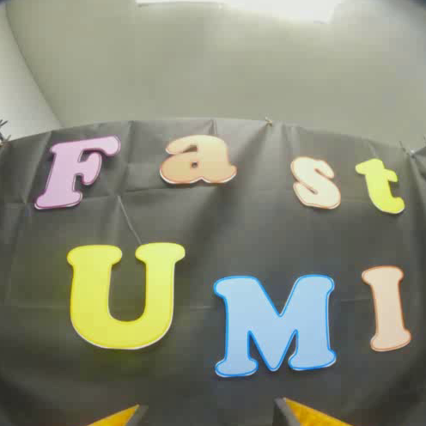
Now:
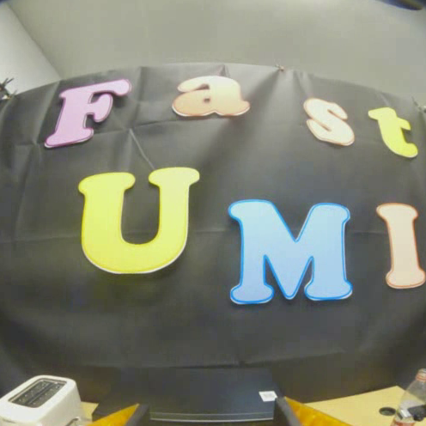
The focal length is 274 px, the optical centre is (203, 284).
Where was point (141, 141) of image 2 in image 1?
[128, 210]
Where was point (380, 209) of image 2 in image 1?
[366, 275]
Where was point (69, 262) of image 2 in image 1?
[60, 332]
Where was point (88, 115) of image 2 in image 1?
[78, 176]
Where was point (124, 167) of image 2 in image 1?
[112, 237]
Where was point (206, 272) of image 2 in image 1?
[192, 347]
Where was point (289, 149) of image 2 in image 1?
[275, 217]
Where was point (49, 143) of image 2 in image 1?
[39, 204]
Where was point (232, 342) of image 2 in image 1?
[218, 411]
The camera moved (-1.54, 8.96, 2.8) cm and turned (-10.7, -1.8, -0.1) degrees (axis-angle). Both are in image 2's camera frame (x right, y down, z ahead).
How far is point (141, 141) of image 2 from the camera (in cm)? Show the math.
In image 1: (128, 210)
Lens distortion: too large to triangulate
Estimated depth ≈ 70.6 cm
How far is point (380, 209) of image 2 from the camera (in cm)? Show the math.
In image 1: (366, 275)
Lens distortion: too large to triangulate
Estimated depth ≈ 70.2 cm
